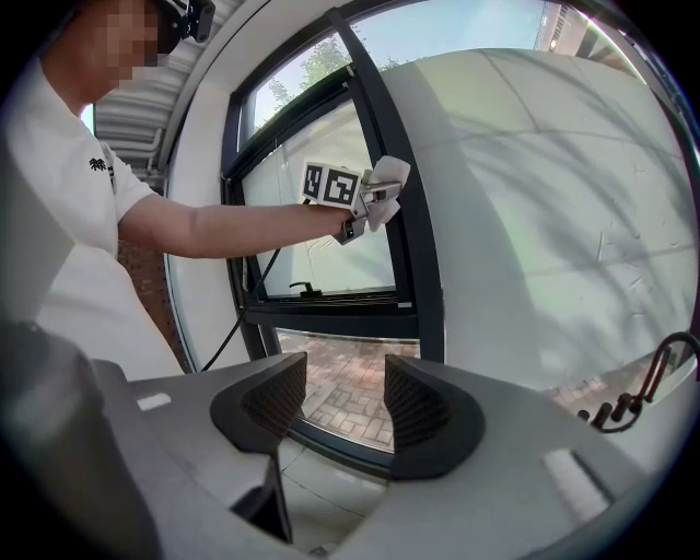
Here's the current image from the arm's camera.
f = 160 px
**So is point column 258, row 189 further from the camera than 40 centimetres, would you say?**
Yes

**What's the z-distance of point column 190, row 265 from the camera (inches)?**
Somewhere near 23.8 inches.

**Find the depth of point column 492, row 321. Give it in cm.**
Maybe 33.7 centimetres.

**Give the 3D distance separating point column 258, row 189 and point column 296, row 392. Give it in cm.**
approx 94.3 centimetres

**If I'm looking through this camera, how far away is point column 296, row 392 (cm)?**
Close to 8.2 centimetres.

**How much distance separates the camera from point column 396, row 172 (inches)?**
12.0 inches or so.

